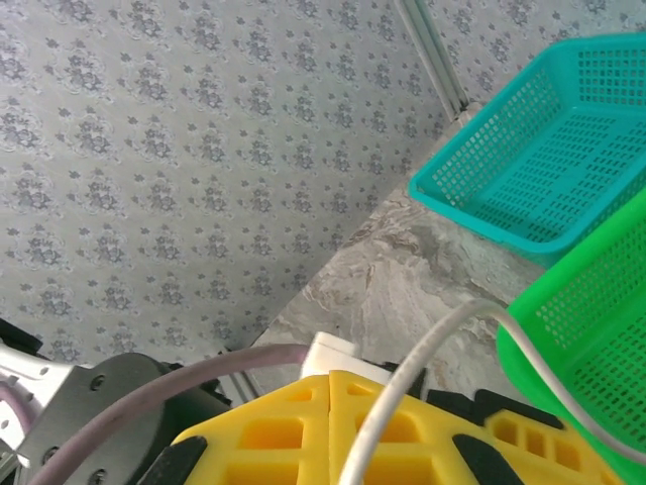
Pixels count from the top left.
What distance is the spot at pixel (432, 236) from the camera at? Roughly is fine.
65 cm
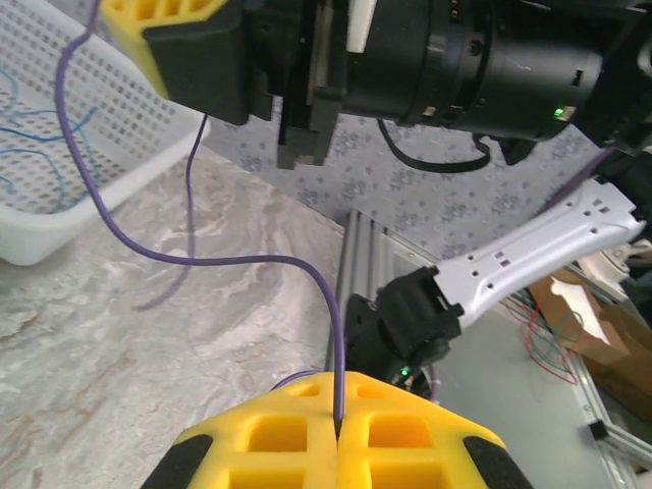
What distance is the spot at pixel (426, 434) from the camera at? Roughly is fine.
7 cm
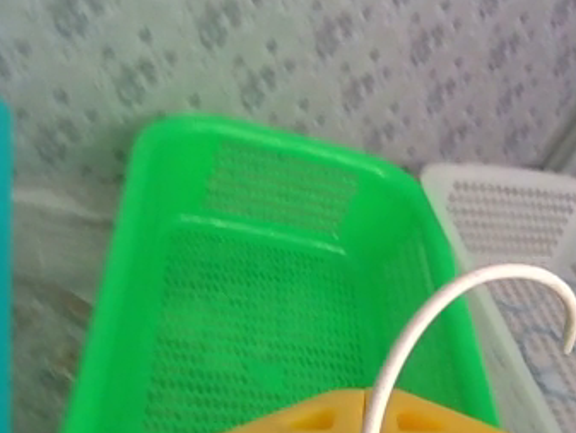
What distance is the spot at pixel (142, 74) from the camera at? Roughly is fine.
58 cm
